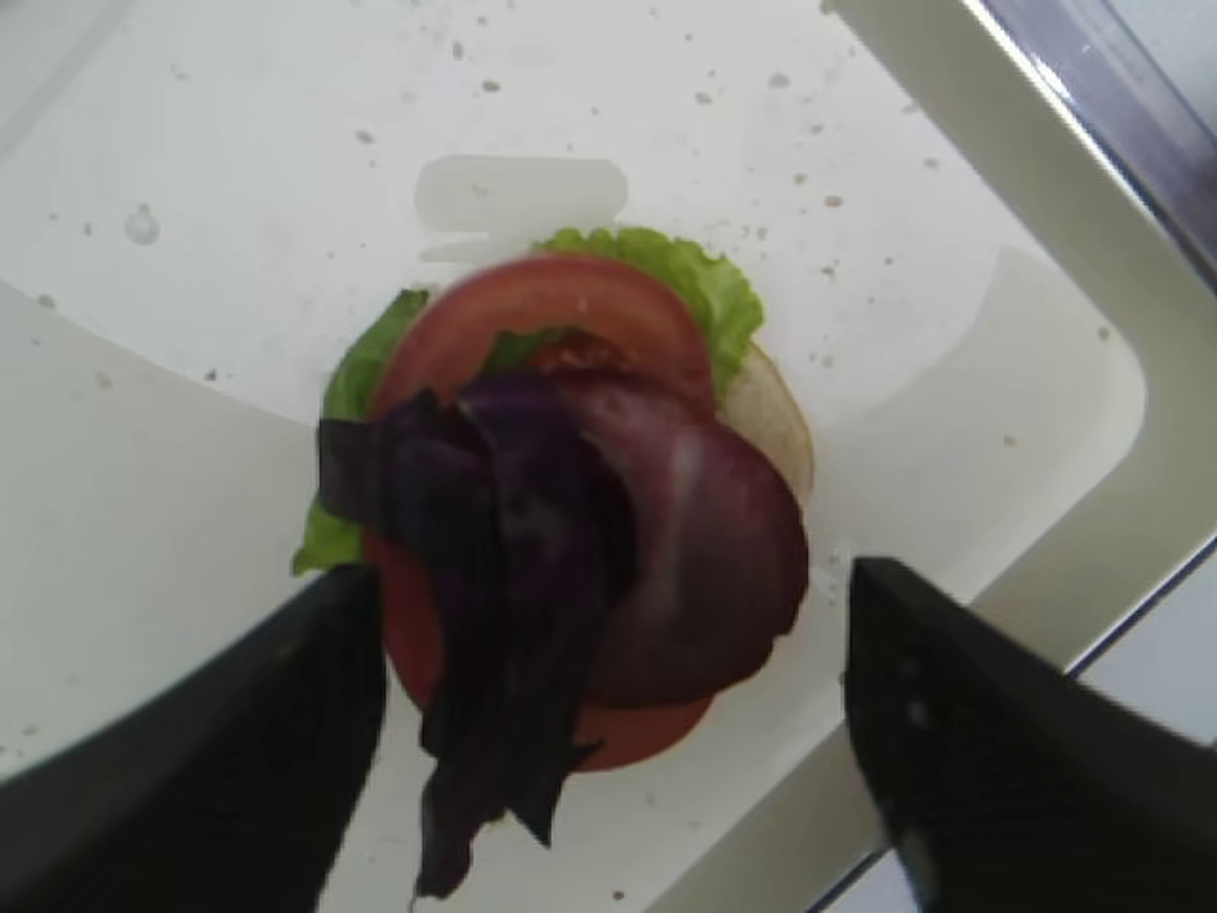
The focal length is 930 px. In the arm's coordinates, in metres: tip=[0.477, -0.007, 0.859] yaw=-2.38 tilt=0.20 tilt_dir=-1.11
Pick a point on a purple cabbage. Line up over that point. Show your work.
Purple cabbage: at (573, 550)
Going straight down, the gripper lands at: (609, 581)
Offset right in the picture ≈ -0.005 m
Offset up in the picture ≈ 0.006 m
Picture right, in the arm's axes = (cos(yaw), sin(yaw)) = (cos(-2.38), sin(-2.38)) = (-0.724, -0.690)
Picture up, in the arm's axes = (-sin(yaw), cos(yaw)) = (0.690, -0.724)
Move = offset right · picture right + offset up · picture up = -0.005 · (-0.724, -0.690) + 0.006 · (0.690, -0.724) = (0.008, -0.001) m
Goal = tip + move = (0.477, -0.007) + (0.008, -0.001) = (0.485, -0.008) m
Distance to move = √(0.008² + (-0.001)²) = 0.008 m
Lined up before moving (within 0.02 m)? 0.008 < 0.02, so yes
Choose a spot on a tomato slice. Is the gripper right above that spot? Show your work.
Tomato slice: at (539, 320)
Going straight down, the gripper lands at: (609, 581)
Offset right in the picture ≈ -0.009 m
Offset up in the picture ≈ 0.037 m
Picture right, in the arm's axes = (cos(yaw), sin(yaw)) = (cos(-2.38), sin(-2.38)) = (-0.724, -0.690)
Picture up, in the arm's axes = (-sin(yaw), cos(yaw)) = (0.690, -0.724)
Move = offset right · picture right + offset up · picture up = -0.009 · (-0.724, -0.690) + 0.037 · (0.690, -0.724) = (0.032, -0.021) m
Goal = tip + move = (0.477, -0.007) + (0.032, -0.021) = (0.509, -0.028) m
Distance to move = √(0.032² + (-0.021)²) = 0.038 m
Lined up (within 0.02 m)? 0.038 ≥ 0.02, so no
